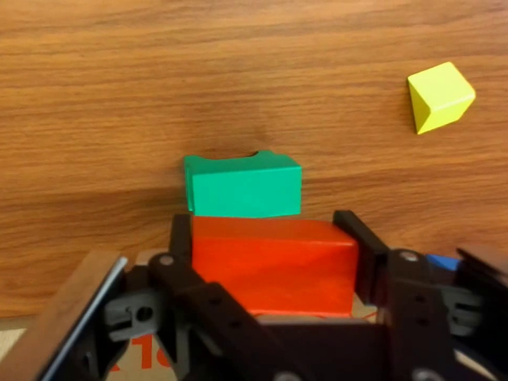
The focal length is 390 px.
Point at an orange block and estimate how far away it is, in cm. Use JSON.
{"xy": [281, 262], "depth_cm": 14.2}
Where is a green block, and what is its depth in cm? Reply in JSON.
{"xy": [244, 187], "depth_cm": 19.8}
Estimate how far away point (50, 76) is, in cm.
23.9
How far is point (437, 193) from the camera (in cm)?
28.0
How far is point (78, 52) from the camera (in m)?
0.235
